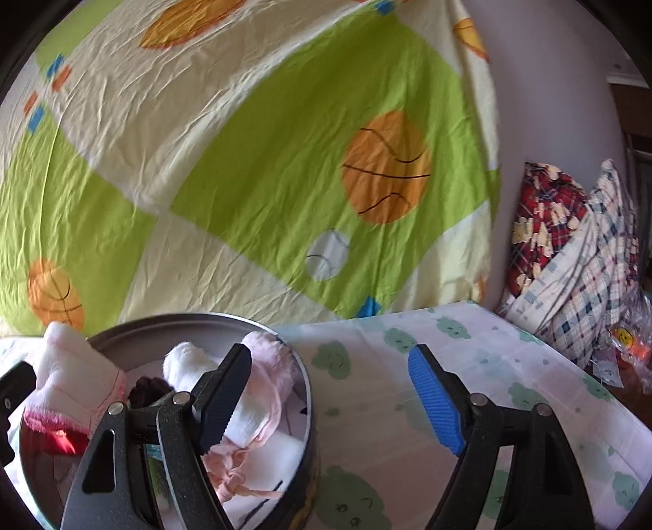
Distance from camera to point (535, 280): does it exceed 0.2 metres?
Yes.
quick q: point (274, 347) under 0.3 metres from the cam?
Yes.
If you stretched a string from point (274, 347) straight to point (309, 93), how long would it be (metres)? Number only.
0.293
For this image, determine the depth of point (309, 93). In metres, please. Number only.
0.248
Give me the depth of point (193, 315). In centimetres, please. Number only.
24.5
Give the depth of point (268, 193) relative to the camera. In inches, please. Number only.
11.5
